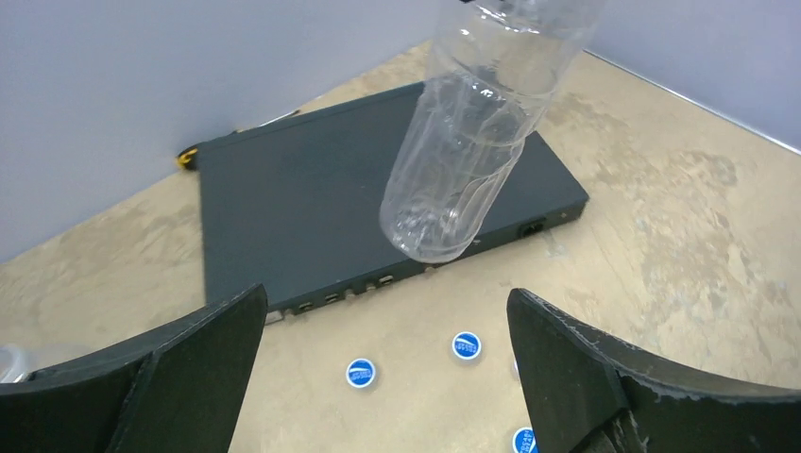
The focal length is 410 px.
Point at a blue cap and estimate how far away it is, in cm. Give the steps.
Position in the image: (360, 373)
Opposite edges: (346, 373), (376, 373)
Apparent size = 376 - 346 = 30 px
Physical size ≈ 3.0 cm
Distance = focal length × physical size / apparent size = 410 × 3.0 / 30 = 41.0 cm
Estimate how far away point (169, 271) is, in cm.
50.8
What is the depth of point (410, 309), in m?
0.454
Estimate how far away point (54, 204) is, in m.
0.534
